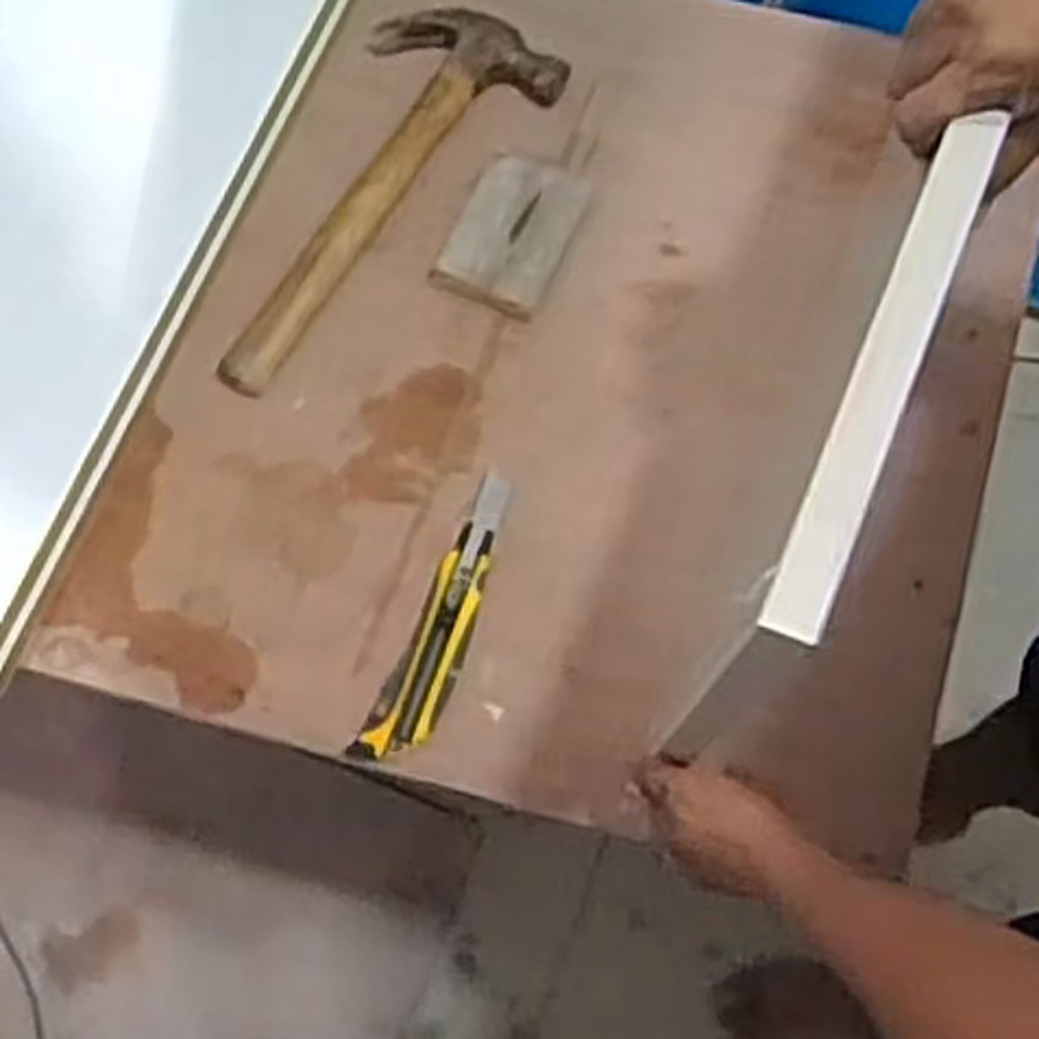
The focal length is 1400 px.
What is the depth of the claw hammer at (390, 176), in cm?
97.3
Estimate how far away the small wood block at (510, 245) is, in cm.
96.1
